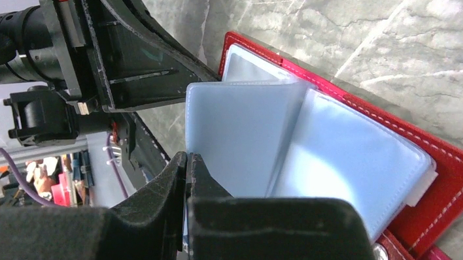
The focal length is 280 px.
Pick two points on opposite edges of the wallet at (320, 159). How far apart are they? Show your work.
True span ≈ 11.9 cm
Edge pixels: (188, 88), (446, 227)
Span in pixels = sqrt((446 - 188)^2 + (227 - 88)^2) = 293 px
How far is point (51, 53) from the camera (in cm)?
20.1
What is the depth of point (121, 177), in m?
0.523
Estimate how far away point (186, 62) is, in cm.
19.9
